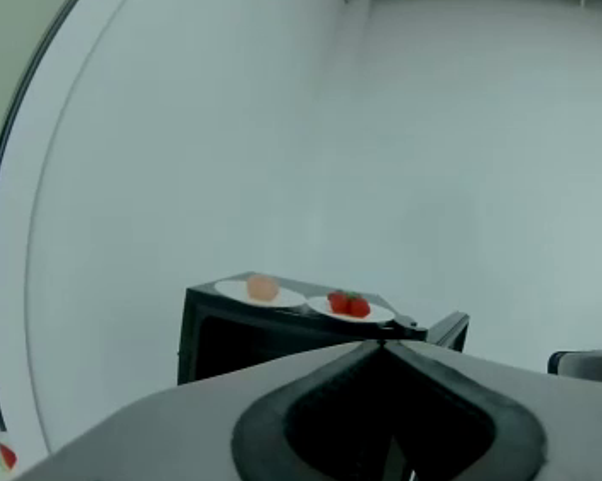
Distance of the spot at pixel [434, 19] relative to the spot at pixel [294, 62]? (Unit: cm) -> Somewhere around 78.6 cm.
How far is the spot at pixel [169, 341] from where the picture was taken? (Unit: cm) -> Roughly 81.1 cm from the viewpoint.
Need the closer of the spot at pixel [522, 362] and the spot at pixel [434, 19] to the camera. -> The spot at pixel [522, 362].
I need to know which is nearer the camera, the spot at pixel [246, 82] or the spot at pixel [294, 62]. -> The spot at pixel [246, 82] is closest.
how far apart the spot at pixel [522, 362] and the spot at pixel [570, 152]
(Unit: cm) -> About 86.6 cm apart.
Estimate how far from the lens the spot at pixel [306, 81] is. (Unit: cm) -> I'd estimate 111.3 cm.
